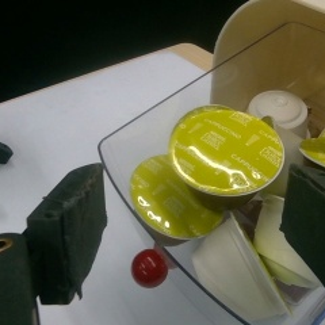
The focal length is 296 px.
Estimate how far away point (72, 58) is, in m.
0.506
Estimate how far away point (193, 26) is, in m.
0.622
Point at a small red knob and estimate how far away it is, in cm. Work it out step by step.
Pixel: (149, 268)
Edges: (136, 255), (161, 280)
Apparent span = sqrt((161 - 136)^2 + (280 - 255)^2) = 35 px
Physical span: about 1.6 cm
Distance = focal length * physical span / apparent span = 296 * 1.6 / 35 = 13.5 cm
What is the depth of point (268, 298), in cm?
12.2
